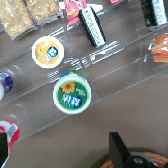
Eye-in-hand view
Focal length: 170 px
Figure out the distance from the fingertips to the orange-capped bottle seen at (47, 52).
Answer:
17.1 centimetres
